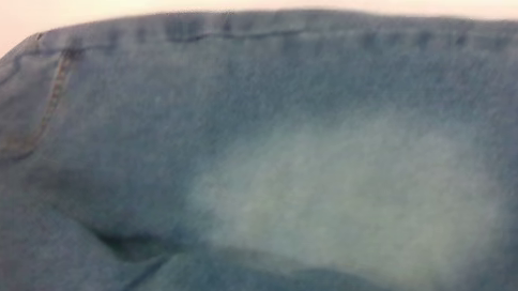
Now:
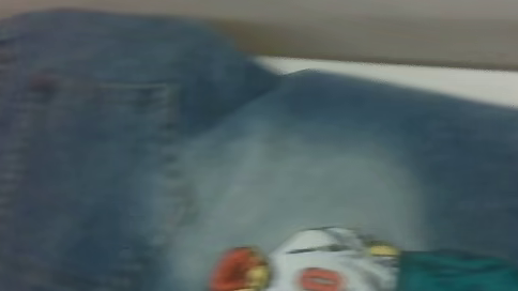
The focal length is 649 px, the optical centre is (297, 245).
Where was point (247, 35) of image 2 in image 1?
out of view
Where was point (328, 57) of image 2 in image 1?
out of view
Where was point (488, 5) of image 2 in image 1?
out of view
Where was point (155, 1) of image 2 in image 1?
out of view
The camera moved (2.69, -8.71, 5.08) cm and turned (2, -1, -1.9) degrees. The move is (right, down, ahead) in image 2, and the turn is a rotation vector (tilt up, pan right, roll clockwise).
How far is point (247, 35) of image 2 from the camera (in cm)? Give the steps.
In image 1: out of view, so can't triangulate
Depth by eye ~ 42.0 cm
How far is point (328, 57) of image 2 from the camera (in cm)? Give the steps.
In image 1: out of view, so can't triangulate
Depth by eye ~ 40.7 cm
